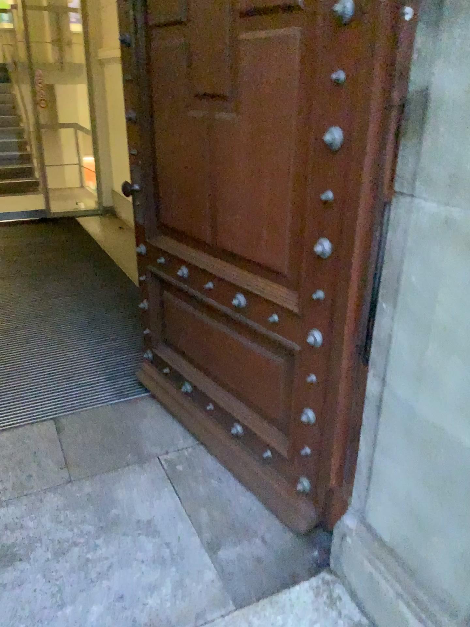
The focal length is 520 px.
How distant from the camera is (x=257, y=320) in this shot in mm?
1901

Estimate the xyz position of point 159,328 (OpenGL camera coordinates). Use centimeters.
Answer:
(-38, -11, -263)

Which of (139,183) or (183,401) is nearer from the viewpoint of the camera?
(139,183)

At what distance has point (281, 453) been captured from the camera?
1.98 m

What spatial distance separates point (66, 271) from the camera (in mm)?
4527

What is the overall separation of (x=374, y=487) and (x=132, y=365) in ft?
5.96

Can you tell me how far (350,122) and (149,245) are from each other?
4.27ft

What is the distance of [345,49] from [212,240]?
90cm

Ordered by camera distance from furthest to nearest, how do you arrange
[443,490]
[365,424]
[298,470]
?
[298,470]
[365,424]
[443,490]

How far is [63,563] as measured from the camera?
5.80ft

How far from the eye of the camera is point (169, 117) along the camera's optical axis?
2.10 meters

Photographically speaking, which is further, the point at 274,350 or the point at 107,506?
the point at 107,506

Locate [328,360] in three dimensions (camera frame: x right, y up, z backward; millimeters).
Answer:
(296, -168, -1637)

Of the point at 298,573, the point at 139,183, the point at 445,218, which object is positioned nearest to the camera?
the point at 445,218

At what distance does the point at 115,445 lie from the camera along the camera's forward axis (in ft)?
7.73

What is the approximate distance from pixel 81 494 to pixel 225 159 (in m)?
1.41

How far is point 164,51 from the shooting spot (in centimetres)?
203

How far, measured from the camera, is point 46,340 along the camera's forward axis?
10.9 feet

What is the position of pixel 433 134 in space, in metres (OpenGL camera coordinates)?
(0.44, 0.38, -1.14)

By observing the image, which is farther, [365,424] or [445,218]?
[365,424]

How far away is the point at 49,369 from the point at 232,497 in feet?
4.75

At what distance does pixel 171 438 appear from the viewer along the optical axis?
2424 millimetres

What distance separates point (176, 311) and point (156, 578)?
1.14m
